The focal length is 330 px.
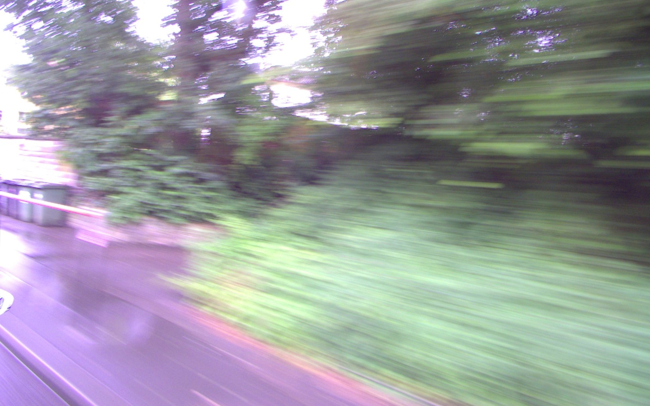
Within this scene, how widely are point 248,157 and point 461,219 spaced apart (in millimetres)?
5246

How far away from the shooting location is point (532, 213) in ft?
11.8

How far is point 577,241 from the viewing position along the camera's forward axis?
291 centimetres

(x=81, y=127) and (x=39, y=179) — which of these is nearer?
(x=81, y=127)

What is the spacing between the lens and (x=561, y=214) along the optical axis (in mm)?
2921

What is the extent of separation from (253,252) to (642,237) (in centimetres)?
458

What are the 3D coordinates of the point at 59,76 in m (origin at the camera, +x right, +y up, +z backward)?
(-6.80, 3.31, -8.51)

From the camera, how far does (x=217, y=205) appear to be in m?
7.84

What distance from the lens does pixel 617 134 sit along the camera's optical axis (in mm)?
2874

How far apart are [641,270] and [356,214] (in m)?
3.00

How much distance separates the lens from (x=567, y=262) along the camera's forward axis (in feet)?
9.26

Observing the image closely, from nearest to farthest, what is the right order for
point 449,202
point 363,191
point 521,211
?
point 521,211 < point 449,202 < point 363,191

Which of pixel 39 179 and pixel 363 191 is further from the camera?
pixel 39 179

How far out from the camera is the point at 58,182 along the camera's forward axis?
9321 mm

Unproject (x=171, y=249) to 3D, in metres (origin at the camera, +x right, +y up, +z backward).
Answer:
(-3.44, -0.79, -7.42)

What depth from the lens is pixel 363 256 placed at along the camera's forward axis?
379cm

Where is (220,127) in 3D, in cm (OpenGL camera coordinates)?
(-221, 170, -693)

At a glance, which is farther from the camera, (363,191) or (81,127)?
(81,127)

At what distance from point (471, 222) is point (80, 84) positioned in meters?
9.23

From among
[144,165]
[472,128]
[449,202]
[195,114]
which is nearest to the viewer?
[472,128]

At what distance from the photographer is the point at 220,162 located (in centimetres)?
840

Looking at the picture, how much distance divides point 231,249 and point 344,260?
2.16 meters

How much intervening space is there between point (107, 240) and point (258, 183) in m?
3.65
